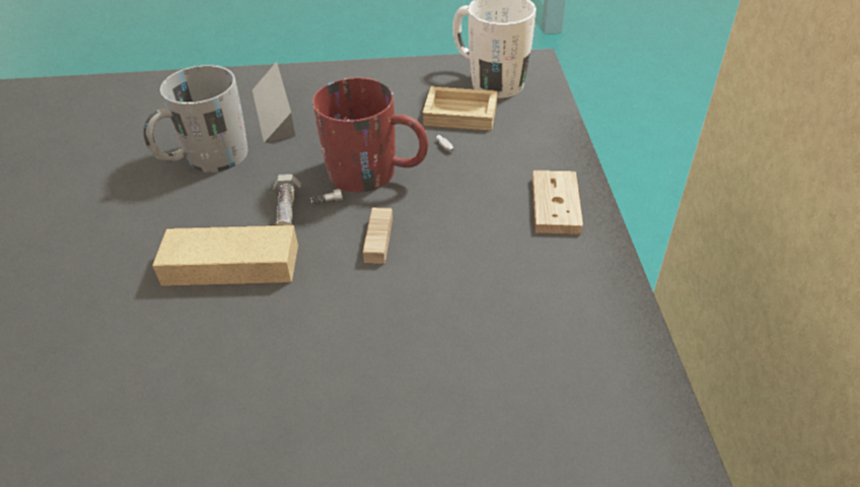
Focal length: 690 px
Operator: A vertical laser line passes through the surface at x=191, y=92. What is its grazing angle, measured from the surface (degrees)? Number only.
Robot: 2
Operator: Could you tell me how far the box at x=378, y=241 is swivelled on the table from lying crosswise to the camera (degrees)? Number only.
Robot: 86
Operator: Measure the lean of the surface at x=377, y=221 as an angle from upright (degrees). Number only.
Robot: 90
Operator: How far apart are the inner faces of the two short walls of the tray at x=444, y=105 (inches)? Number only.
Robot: 2.7
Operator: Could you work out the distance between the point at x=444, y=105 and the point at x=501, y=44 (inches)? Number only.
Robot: 4.0
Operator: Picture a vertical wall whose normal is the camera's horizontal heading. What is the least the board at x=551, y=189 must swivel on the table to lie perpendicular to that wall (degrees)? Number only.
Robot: 5
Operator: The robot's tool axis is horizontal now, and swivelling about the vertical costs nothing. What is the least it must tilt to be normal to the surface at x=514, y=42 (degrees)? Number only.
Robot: 1
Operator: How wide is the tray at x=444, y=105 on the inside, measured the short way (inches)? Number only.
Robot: 1.7
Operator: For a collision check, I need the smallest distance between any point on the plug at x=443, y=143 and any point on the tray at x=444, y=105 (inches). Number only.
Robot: 1.1
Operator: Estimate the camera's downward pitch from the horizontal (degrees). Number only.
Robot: 44
